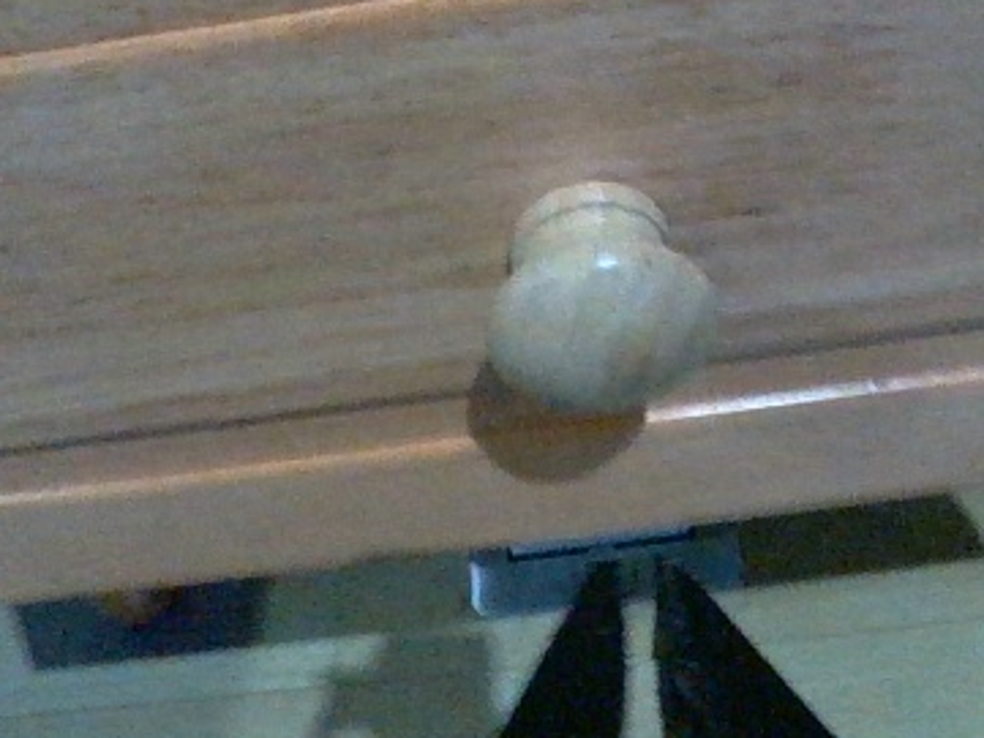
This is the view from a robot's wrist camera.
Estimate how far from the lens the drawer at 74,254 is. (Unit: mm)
121 millimeters
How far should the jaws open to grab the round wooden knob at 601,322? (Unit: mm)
23 millimeters
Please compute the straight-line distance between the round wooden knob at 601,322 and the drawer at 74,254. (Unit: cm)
5.9 centimeters
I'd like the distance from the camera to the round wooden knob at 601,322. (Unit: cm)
11.3 centimeters
